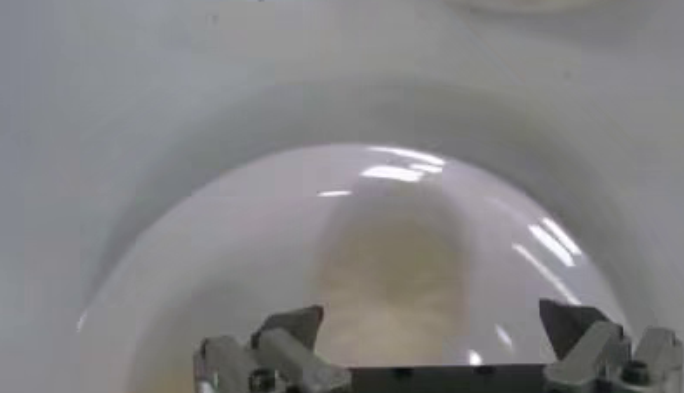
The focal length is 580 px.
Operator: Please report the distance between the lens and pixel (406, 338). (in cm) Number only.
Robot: 32.1
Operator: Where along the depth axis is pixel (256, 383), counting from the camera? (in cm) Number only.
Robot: 15.7
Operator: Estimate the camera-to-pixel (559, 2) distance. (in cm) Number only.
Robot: 33.6
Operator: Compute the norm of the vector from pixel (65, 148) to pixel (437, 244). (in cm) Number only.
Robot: 21.8
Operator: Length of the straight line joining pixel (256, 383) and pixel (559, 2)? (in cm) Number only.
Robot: 29.1
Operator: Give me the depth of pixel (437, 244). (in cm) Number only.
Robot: 31.7
